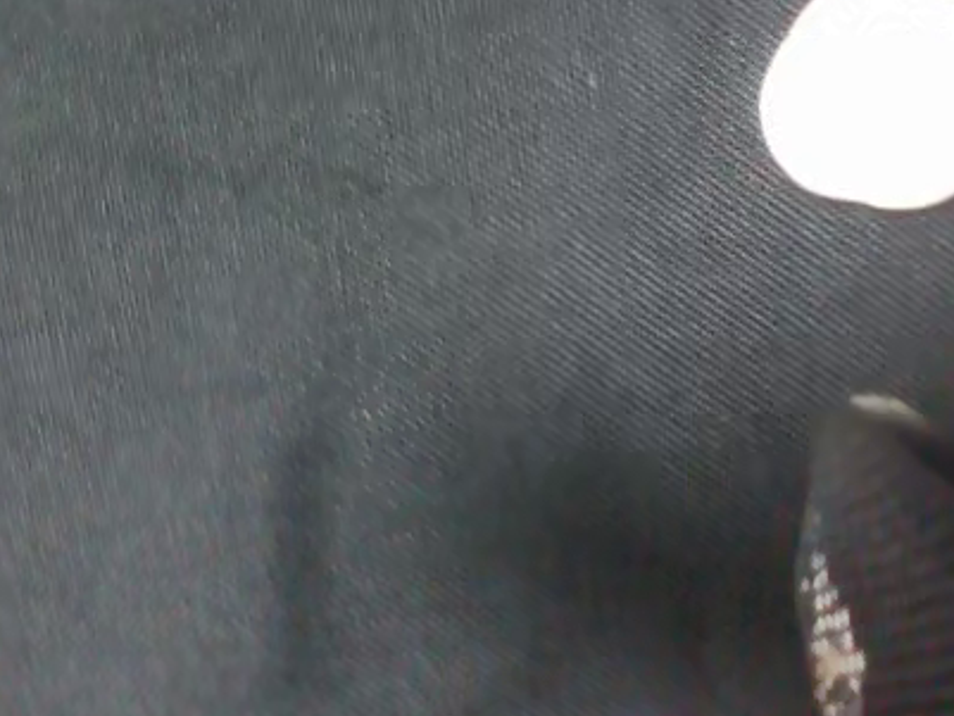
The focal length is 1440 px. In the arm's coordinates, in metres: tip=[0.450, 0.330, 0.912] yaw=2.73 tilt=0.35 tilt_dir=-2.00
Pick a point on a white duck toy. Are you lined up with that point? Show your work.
White duck toy: pixel (900, 77)
Going straight down, the gripper lands at: (337, 253)
Offset right in the picture ≈ 0.105 m
Offset up in the picture ≈ 0.036 m
Picture right, in the arm's axes = (cos(yaw), sin(yaw)) = (cos(2.73), sin(2.73)) = (-0.916, 0.400)
Picture up, in the arm's axes = (-sin(yaw), cos(yaw)) = (-0.400, -0.916)
Move = offset right * picture right + offset up * picture up = 0.105 * (-0.916, 0.400) + 0.036 * (-0.400, -0.916) = (-0.111, 0.009) m
Goal = tip + move = (0.450, 0.330) + (-0.111, 0.009) = (0.339, 0.339) m
Distance to move = sqrt((-0.111)^2 + 0.009^2) = 0.111 m
Lined up (within 0.02 m)? 0.111 >= 0.02, so no
